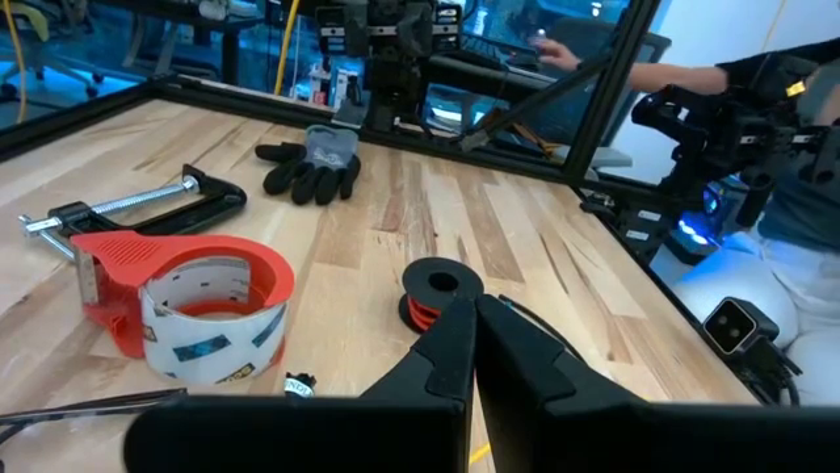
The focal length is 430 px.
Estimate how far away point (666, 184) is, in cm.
83.6
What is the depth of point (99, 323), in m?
0.28
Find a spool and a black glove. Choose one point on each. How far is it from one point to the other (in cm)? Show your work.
Spool: at (439, 280), depth ≈ 36.5 cm
Black glove: at (324, 176), depth ≈ 52.1 cm
Gap across the image ≈ 17.5 cm
Depth gap = 52.1 - 36.5 = 15.6 cm
Straight-line distance = sqrt(gap across the image^2 + depth gap^2) = sqrt(17.5^2 + 15.6^2) = 23.4 cm
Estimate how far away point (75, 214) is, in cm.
34.3
